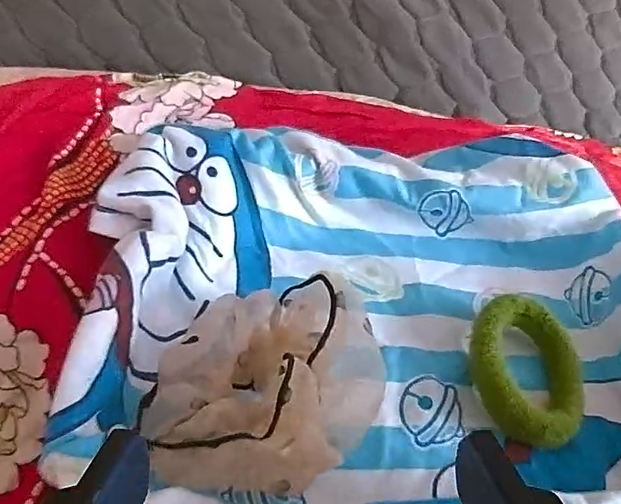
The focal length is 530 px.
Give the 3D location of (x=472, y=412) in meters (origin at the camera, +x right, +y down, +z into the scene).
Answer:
(0.080, 0.078, 0.245)

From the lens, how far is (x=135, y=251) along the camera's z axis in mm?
222

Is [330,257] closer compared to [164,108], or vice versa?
[330,257]

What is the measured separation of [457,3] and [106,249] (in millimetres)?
419

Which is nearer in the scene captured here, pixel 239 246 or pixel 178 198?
pixel 178 198

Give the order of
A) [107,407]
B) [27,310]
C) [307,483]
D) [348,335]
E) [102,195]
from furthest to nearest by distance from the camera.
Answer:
[102,195] > [27,310] > [348,335] > [107,407] > [307,483]

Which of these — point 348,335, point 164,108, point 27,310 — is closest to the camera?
point 348,335

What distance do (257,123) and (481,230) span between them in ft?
0.634

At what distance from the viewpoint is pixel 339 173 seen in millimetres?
319

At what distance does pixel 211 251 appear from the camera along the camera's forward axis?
28.8 centimetres

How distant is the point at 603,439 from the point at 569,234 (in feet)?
0.457

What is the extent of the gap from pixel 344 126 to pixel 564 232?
0.628 feet

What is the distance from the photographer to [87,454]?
15.7 centimetres

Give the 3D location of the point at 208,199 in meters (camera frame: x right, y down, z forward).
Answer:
(-0.056, -0.030, 0.293)

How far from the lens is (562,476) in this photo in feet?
0.714

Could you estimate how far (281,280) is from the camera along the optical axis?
0.966ft

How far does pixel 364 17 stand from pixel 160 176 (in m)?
0.314

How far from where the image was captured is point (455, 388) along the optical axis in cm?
25.3

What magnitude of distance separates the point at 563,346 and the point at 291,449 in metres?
0.168

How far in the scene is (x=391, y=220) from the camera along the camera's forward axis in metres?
0.331

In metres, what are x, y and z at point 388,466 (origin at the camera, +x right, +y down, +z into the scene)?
(0.035, 0.094, 0.220)

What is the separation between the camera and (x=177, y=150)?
299mm

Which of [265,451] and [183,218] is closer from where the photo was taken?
[265,451]
